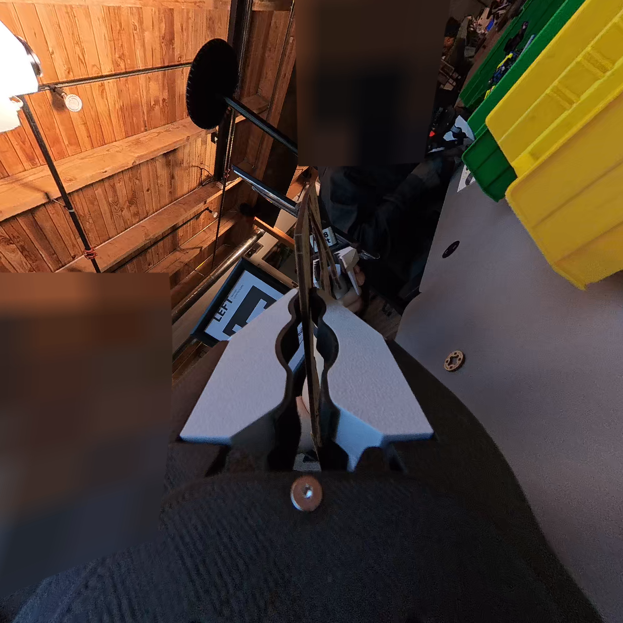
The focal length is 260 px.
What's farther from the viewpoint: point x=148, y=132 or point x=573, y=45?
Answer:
point x=148, y=132
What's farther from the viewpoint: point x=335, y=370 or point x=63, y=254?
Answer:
point x=63, y=254
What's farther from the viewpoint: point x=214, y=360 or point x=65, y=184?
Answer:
point x=65, y=184
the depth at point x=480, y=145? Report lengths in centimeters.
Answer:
29.8
